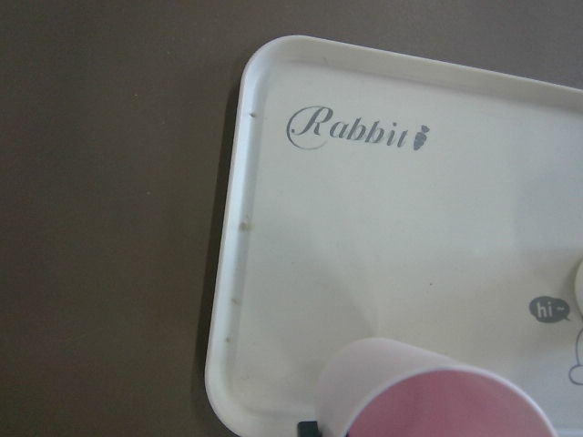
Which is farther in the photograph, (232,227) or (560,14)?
(560,14)

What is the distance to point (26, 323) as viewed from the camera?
21.1cm

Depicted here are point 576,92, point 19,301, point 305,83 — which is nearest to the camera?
point 19,301

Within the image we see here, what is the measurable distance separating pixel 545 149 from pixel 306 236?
168 millimetres

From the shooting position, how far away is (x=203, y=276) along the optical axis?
0.229 m

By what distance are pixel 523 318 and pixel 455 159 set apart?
0.104 metres

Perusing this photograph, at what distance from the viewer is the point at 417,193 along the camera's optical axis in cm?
25.4

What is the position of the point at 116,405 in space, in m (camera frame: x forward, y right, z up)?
(0.214, -0.089, -0.093)

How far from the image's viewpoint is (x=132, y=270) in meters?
0.223

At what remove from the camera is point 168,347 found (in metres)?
0.221

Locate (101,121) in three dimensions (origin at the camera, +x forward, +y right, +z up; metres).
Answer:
(0.229, -0.103, 0.054)

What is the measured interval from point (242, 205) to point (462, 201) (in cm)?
13.3

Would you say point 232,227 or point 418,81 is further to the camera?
point 418,81

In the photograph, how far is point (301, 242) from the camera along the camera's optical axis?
23.8 cm

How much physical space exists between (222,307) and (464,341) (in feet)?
0.464

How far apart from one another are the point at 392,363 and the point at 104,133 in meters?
0.192

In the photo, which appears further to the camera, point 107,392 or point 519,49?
point 519,49

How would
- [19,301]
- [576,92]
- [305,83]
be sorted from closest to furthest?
[19,301] → [305,83] → [576,92]

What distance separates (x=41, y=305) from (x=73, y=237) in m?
0.037

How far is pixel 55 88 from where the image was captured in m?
0.227

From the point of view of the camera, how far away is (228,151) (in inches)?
9.41

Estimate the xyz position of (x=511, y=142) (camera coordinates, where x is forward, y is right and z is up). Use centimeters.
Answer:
(26.9, 14.0, 5.0)

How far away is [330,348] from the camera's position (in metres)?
0.234
